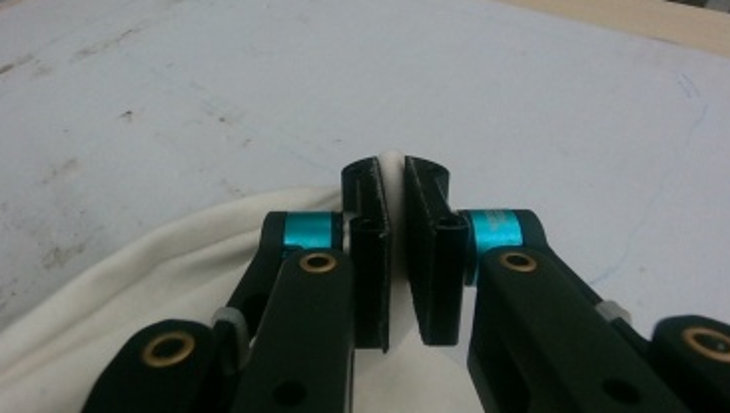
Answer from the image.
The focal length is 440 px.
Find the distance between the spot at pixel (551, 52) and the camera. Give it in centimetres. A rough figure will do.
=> Somewhere near 28 cm.
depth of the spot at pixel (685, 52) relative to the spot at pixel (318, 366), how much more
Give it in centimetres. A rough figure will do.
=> Around 21 cm deeper.
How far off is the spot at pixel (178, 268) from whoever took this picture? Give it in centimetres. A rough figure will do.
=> 20 cm or so.
